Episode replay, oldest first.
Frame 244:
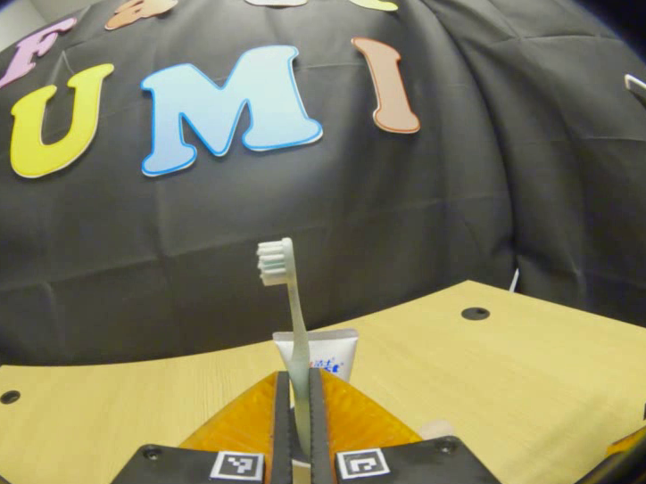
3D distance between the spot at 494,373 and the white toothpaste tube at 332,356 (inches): 13.2
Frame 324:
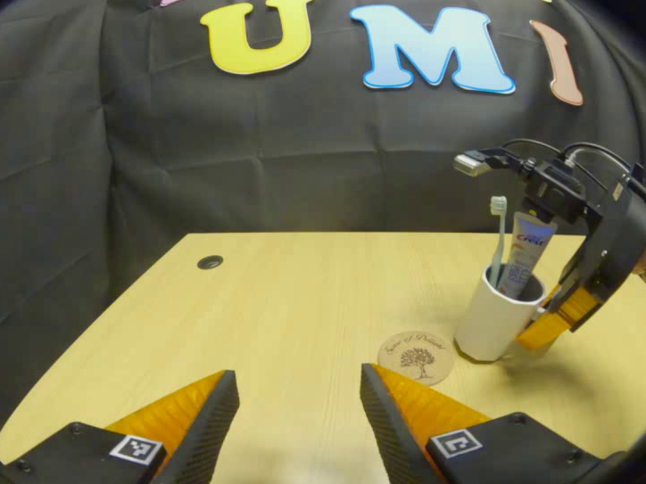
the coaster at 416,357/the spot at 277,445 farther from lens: coaster at 416,357
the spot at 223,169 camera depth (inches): 31.0
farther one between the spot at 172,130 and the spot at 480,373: spot at 172,130
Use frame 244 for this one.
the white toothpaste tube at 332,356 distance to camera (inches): 6.4
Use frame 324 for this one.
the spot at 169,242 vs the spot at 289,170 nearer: spot at 289,170
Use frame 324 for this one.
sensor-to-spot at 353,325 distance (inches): 15.9
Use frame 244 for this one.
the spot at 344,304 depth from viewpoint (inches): 26.4
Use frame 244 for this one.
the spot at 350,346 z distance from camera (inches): 6.5
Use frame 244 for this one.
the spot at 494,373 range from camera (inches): 12.9
